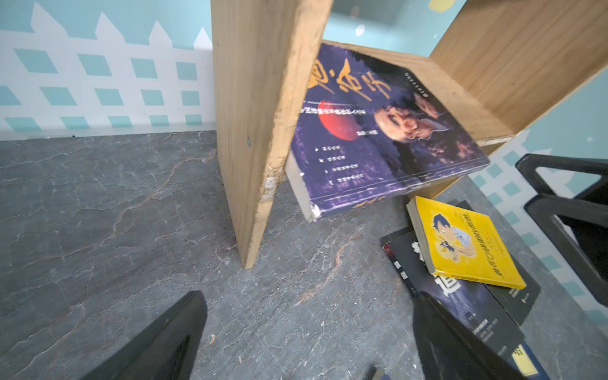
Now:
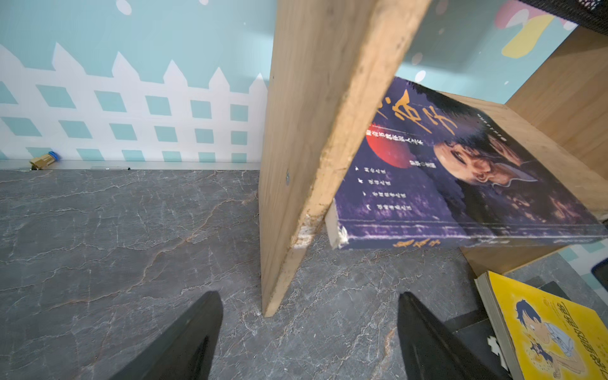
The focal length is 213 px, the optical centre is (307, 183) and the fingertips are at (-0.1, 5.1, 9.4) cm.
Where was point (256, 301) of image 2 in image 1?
[225, 240]
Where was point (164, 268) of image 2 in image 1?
[134, 222]
